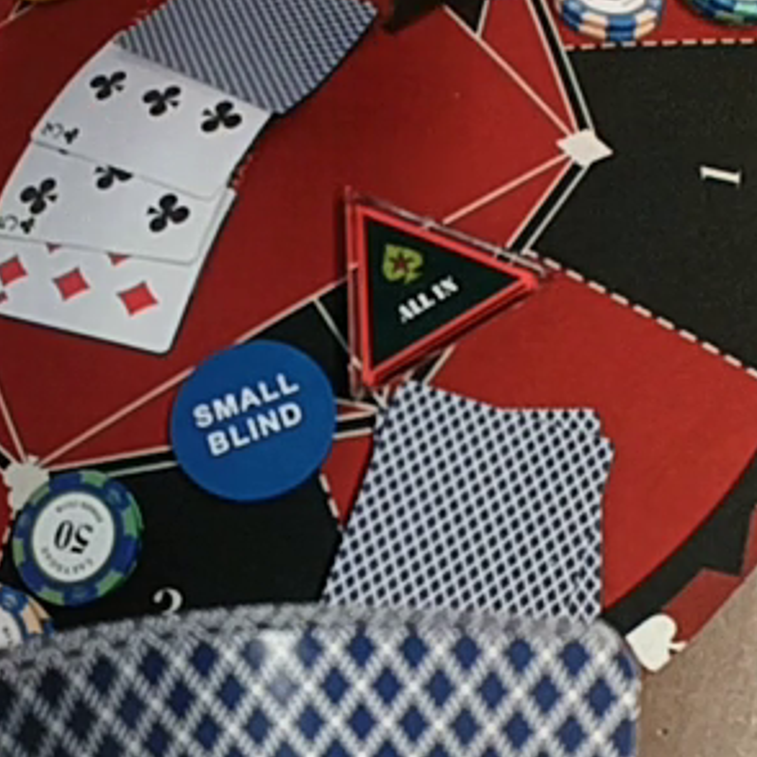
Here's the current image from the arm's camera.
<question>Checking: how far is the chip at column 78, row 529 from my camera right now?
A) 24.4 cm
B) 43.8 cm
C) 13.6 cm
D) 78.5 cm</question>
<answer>A) 24.4 cm</answer>
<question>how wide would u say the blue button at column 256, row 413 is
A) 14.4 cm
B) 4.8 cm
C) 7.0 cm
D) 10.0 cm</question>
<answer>B) 4.8 cm</answer>
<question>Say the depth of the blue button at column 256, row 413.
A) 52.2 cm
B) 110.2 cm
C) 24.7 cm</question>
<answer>C) 24.7 cm</answer>
